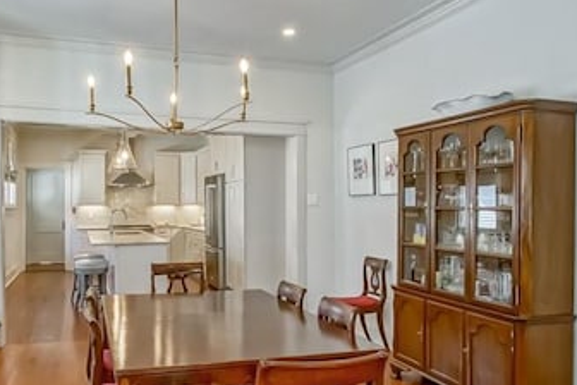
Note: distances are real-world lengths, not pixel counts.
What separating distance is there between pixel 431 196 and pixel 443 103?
0.65m

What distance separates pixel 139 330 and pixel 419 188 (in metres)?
2.49

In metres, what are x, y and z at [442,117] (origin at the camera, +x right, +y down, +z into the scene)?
(1.07, -0.52, 3.94)

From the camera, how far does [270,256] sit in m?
6.62

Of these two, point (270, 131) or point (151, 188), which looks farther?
point (151, 188)

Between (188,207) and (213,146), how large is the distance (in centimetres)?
220

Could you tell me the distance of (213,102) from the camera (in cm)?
553

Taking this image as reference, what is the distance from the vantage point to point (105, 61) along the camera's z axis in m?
5.10

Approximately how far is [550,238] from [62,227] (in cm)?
962

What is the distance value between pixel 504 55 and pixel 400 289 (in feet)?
5.99

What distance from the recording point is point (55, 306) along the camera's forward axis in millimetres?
6929

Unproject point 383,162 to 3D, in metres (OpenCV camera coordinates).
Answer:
(0.87, -0.27, 5.12)

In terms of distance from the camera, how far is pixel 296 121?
19.2ft

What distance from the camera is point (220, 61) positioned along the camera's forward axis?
5.56 metres

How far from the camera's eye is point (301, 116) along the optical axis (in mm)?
5893

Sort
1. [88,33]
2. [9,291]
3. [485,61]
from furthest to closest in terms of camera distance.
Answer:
[9,291] > [88,33] > [485,61]

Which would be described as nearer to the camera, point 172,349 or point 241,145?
point 172,349

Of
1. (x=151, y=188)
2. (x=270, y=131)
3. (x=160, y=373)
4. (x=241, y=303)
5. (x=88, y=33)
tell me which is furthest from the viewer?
(x=151, y=188)

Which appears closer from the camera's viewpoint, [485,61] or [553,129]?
[553,129]

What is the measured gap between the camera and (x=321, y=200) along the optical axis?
5963mm

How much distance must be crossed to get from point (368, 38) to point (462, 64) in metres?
1.17

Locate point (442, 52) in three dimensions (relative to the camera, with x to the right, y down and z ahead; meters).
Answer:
(1.20, -1.10, 4.43)

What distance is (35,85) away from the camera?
192 inches
